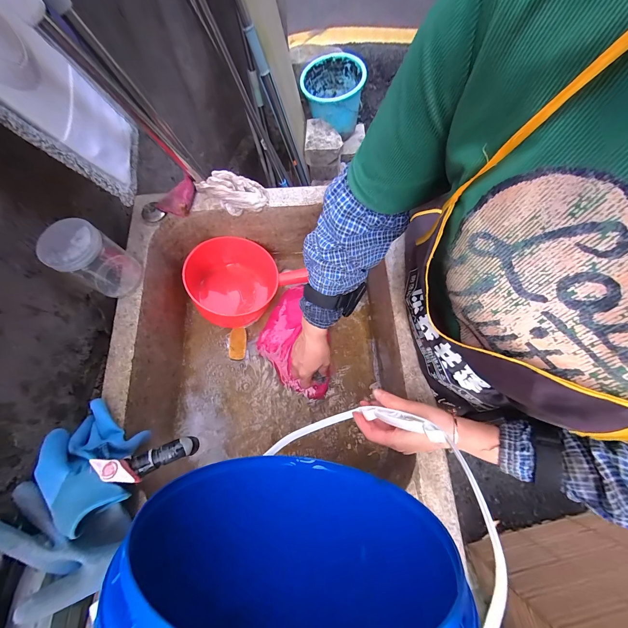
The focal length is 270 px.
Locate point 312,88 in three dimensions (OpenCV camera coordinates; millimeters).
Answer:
(-6, -1203, 1455)

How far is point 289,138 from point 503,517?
5.702 feet

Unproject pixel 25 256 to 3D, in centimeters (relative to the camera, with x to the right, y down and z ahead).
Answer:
(-40.4, -8.1, 38.2)

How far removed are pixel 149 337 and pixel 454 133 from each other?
1.773ft

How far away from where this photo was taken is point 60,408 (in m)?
0.419

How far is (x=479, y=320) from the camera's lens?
0.220 m

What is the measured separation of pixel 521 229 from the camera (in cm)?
17.6

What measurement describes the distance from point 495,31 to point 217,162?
3.799 ft

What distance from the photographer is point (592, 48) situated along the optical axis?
0.130 meters

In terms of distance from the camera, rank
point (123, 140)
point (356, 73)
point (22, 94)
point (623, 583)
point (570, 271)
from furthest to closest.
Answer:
point (356, 73)
point (623, 583)
point (123, 140)
point (22, 94)
point (570, 271)

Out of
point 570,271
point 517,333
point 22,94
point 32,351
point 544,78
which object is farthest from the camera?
point 32,351

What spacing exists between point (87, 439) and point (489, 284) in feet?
1.800

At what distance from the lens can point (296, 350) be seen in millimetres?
510

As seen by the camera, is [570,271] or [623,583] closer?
[570,271]

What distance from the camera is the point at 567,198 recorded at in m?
0.155

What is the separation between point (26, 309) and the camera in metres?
0.377

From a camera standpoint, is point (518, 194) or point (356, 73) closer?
point (518, 194)

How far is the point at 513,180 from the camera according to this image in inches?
6.63

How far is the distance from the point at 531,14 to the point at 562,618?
1148mm

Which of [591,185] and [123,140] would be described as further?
[123,140]

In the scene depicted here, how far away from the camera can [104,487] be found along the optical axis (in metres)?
0.330

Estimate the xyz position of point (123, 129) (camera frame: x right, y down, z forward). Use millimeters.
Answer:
(-306, -296, 438)

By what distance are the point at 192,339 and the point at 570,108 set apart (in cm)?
69.5
